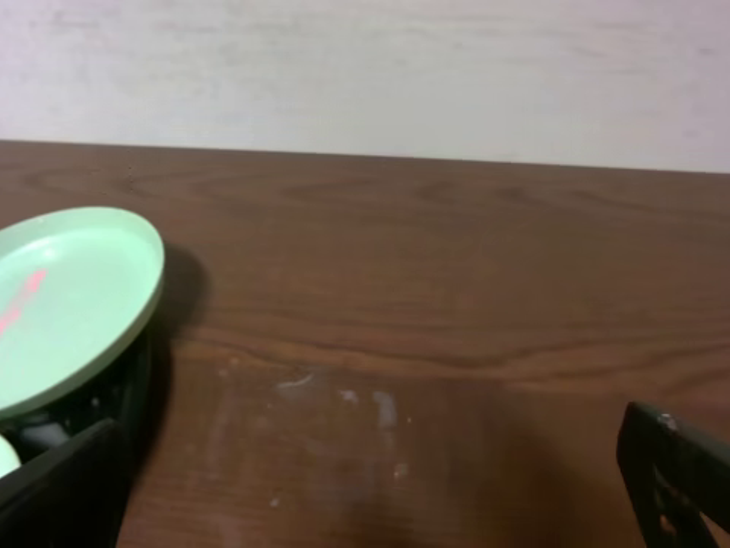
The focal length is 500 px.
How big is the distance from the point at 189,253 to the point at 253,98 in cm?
23.8

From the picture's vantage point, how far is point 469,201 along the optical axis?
51.4 cm

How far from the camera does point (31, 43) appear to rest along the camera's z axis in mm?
560

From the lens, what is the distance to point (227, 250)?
437 millimetres

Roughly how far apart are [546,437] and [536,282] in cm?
15.4

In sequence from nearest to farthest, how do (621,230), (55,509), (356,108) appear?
(55,509), (621,230), (356,108)

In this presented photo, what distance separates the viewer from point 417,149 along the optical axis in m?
0.595

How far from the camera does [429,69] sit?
0.540m

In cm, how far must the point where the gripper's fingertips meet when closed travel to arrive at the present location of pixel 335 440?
19.9

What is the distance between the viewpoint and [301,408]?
301mm

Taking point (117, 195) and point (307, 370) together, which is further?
point (117, 195)

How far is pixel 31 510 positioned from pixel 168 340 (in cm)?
29.2

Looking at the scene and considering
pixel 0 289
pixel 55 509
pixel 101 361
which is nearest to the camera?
pixel 55 509

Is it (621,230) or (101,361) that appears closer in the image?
(101,361)

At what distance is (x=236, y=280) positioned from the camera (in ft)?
1.313

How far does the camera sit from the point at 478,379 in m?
0.320

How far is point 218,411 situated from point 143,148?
17.32 inches

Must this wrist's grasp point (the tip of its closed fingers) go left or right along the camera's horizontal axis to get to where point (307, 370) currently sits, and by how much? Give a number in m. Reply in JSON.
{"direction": "left", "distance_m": 0.036}

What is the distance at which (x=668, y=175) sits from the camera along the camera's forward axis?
22.38 inches

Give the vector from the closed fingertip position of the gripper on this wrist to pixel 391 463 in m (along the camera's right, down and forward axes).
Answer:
(0.016, 0.070, 0.177)

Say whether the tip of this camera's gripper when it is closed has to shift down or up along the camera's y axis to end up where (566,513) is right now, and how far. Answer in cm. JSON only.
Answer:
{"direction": "down", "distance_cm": 8.7}

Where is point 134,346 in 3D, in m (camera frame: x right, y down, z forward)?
(-0.150, 0.047, 0.319)

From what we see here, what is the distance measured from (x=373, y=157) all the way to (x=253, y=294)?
0.282 meters

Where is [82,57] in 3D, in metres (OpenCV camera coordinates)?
(-0.327, -0.252, 0.564)

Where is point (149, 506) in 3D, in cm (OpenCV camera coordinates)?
(-11.0, 11.9, 25.0)

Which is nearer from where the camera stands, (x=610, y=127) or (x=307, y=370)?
(x=307, y=370)

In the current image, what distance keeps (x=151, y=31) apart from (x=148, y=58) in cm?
3.1
